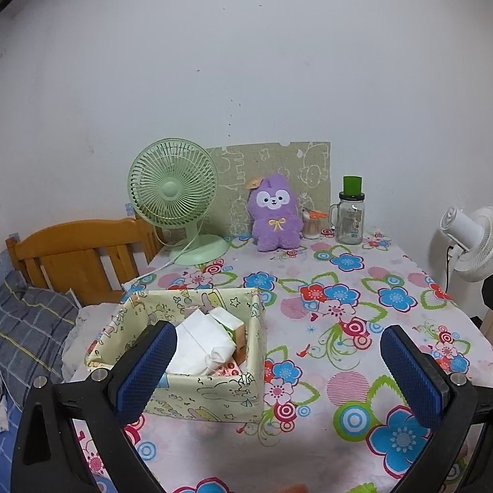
Question: Which horizontal direction in the frame leads the green fan to the purple plush toy?
Answer: Right.

Question: Compared with the green fan, is the pale yellow cartoon-print fabric box at [206, 398] closer to the camera or farther from it?
Answer: Closer.

Question: Does the purple plush toy lie farther from the camera than the pale yellow cartoon-print fabric box at [206, 398], or closer to it?
Answer: Farther.

Question: In this photo, which way must the pale yellow cartoon-print fabric box at [206, 398] travel vertically to reach the purple plush toy: up or down?
Answer: Up.

Question: Answer down or up: on screen, which way is the pale yellow cartoon-print fabric box at [206, 398] from the green fan?
Answer: Down.

Question: Is the purple plush toy too wide to fit between gripper fingers that open to 21 centimeters?
Answer: No.

